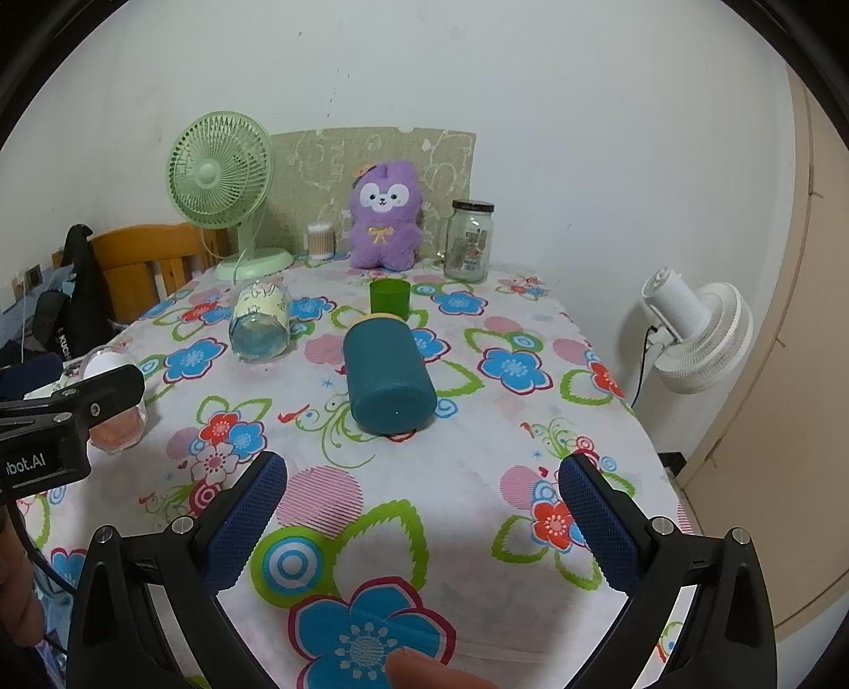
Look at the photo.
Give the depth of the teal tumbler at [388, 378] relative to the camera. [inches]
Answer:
9.1 inches
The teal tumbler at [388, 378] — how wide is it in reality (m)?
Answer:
0.061 metres
